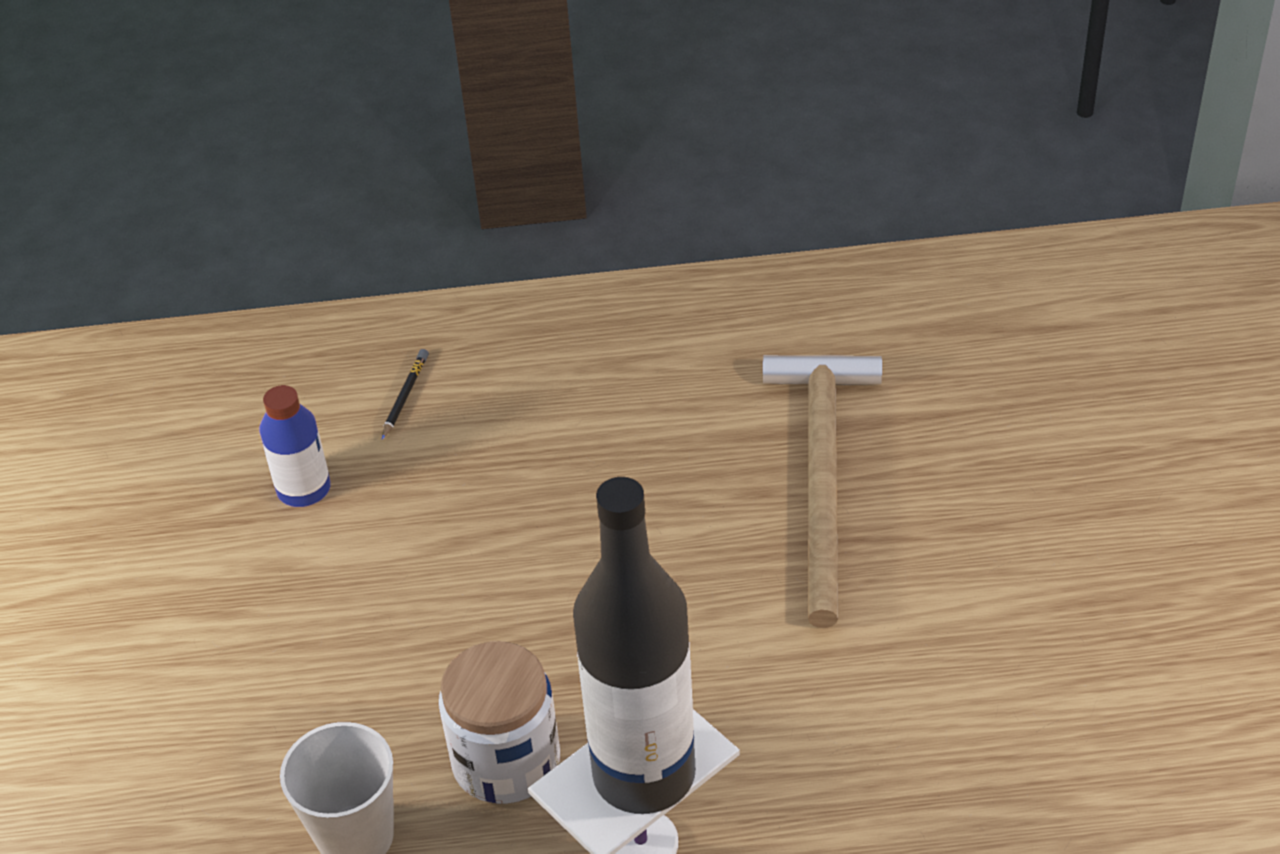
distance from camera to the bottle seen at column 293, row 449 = 5.6 feet.
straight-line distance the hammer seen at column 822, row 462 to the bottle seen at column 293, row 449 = 1.5 feet.
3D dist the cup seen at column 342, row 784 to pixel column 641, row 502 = 1.5 feet.
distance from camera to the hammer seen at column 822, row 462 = 5.7 feet.
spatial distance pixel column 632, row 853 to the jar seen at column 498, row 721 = 0.5 feet.
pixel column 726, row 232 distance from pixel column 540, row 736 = 5.9 feet.
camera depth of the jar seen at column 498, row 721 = 4.8 feet.
